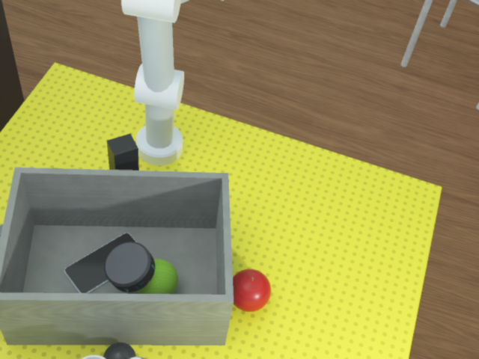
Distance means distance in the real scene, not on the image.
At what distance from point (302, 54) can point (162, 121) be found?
175.6 cm

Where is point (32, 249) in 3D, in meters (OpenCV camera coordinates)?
(-0.395, 0.133, 1.290)

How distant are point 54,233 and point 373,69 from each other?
79.31 inches

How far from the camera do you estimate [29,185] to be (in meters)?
1.222

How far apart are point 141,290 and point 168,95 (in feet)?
1.216

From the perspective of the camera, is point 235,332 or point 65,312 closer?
point 65,312

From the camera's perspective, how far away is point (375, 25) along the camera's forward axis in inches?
125.15

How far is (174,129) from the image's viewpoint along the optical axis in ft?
4.808

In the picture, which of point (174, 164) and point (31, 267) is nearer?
point (31, 267)

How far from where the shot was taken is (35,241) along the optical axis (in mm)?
1301

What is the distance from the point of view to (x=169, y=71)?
49.09 inches

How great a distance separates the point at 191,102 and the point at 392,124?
833 mm

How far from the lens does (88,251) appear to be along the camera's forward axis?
1299 mm

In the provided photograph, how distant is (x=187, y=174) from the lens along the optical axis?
122.4cm

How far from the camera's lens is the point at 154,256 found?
1.306m

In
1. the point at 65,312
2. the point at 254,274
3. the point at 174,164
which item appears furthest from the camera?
the point at 174,164

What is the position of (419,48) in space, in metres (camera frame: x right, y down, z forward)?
(0.827, -0.600, 3.108)
